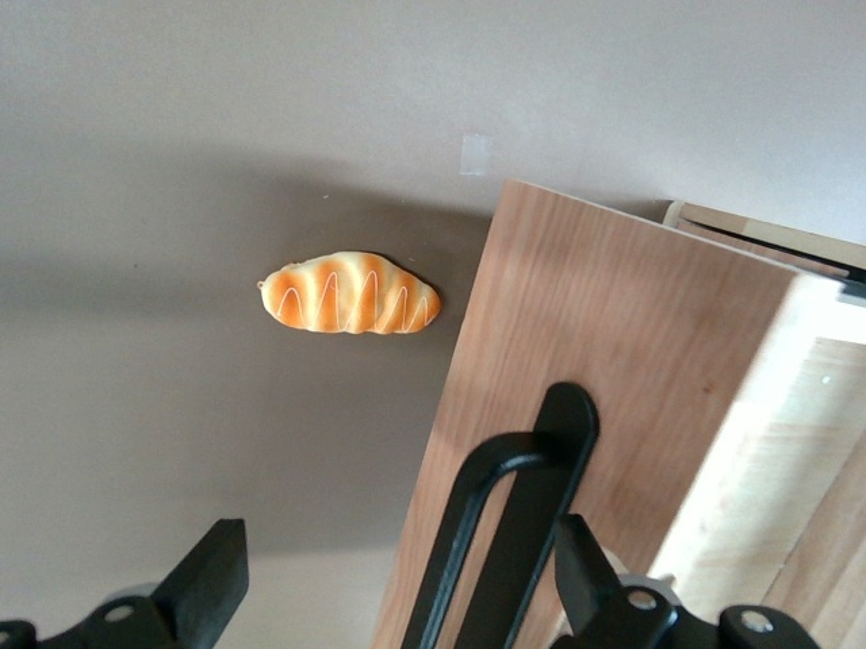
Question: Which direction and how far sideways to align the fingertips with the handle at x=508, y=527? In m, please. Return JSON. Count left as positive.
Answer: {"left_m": -0.038}

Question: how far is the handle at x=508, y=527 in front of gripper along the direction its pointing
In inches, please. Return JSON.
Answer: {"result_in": 1.0}

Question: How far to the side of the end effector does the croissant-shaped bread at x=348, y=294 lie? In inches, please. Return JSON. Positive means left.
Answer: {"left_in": 2.0}

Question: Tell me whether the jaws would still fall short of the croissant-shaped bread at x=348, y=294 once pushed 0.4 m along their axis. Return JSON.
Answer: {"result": false}

